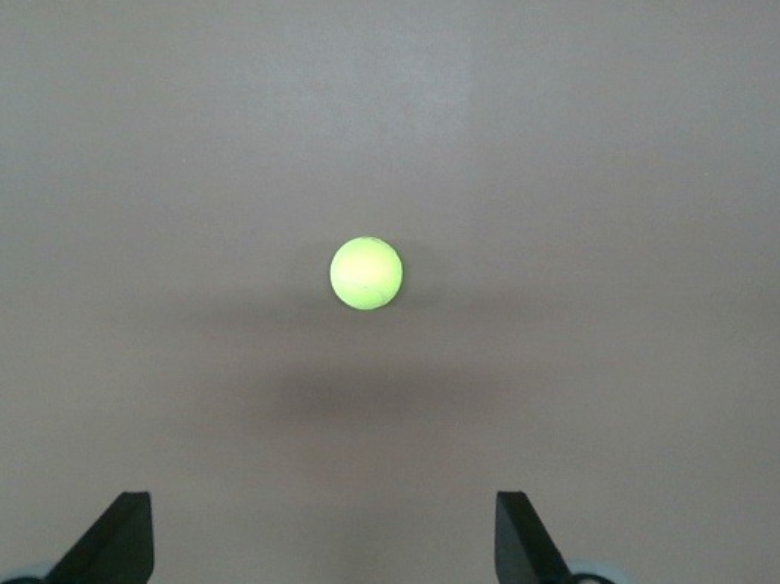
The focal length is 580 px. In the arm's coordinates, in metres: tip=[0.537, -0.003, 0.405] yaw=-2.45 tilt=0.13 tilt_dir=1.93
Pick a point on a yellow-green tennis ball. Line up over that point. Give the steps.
Yellow-green tennis ball: at (365, 266)
Going straight down, the gripper lands at: (367, 266)
Offset right in the image ≈ -0.002 m
Offset up in the image ≈ 0.001 m
Image right, in the arm's axes = (cos(yaw), sin(yaw)) = (cos(-2.45), sin(-2.45)) = (-0.770, -0.638)
Image up, in the arm's axes = (-sin(yaw), cos(yaw)) = (0.638, -0.770)
Move = offset right * image right + offset up * image up = -0.002 * (-0.770, -0.638) + 0.001 * (0.638, -0.770) = (0.002, 0.001) m
Goal = tip + move = (0.537, -0.003) + (0.002, 0.001) = (0.539, -0.002) m
Length of the move = sqrt(0.002^2 + 0.001^2) = 0.002 m
Lined up before moving (within 0.02 m)? 0.002 < 0.02, so yes
